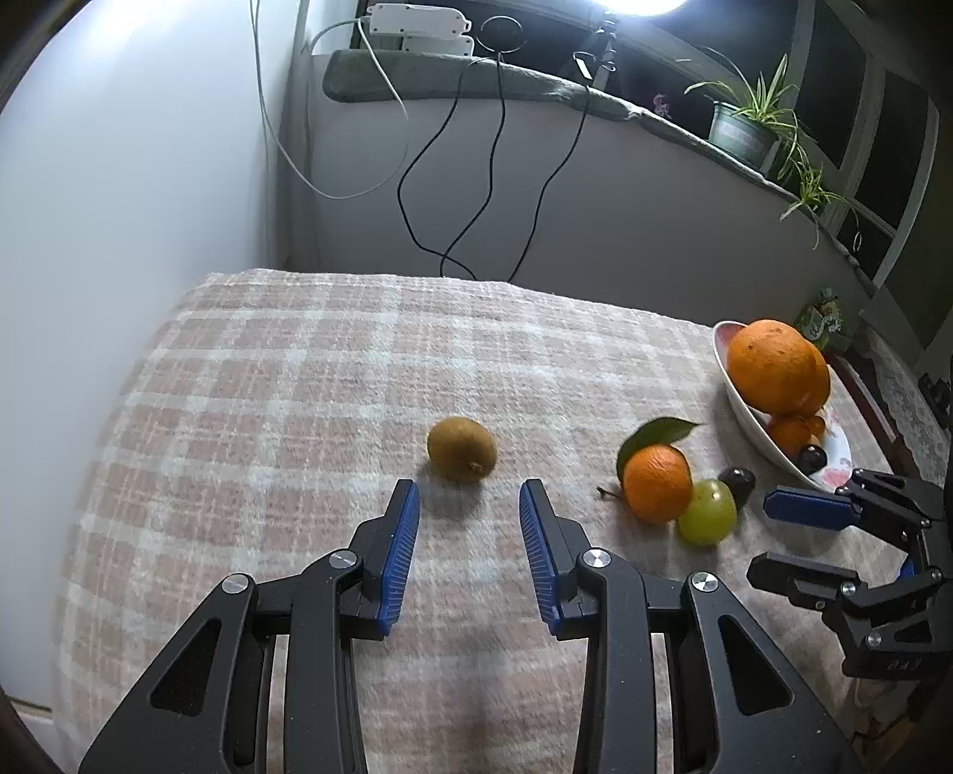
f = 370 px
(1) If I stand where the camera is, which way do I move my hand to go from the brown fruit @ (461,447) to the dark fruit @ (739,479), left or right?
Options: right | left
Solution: right
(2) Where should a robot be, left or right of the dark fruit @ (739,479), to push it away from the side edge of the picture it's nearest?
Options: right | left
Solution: right
